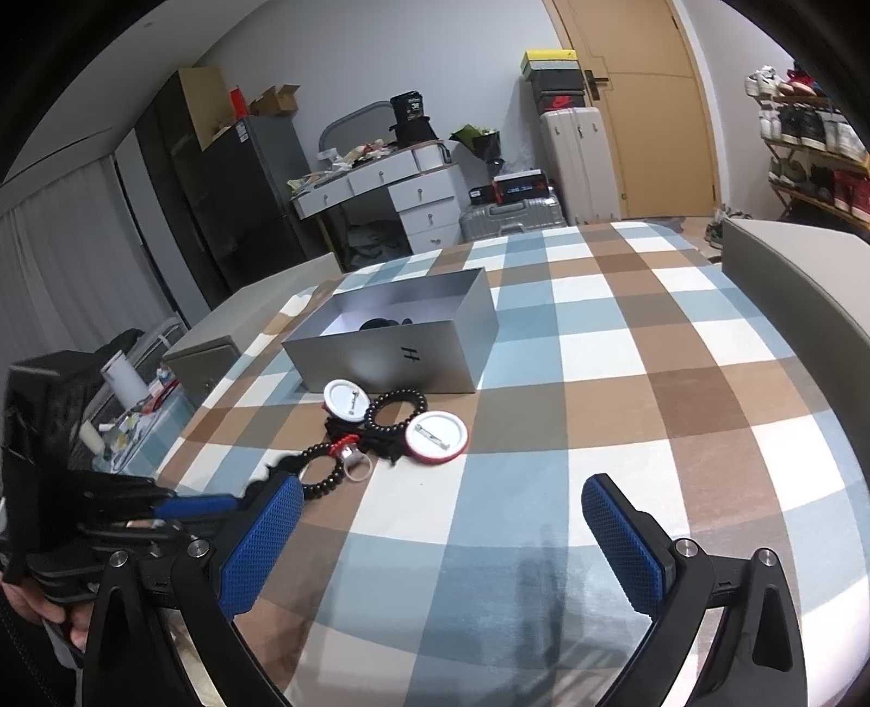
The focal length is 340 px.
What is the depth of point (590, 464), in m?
0.17
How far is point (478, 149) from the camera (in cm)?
156.1
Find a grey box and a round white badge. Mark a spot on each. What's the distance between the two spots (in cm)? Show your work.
Grey box: pixel (442, 352), depth ≈ 23.9 cm
Round white badge: pixel (436, 438), depth ≈ 21.8 cm
Offset across the image ≈ 5.8 cm
Depth offset = 23.9 − 21.8 = 2.1 cm
Total distance = √(offset across the image² + depth offset²) = √(5.8² + 2.1²) = 6.2 cm
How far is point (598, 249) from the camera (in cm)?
41.7
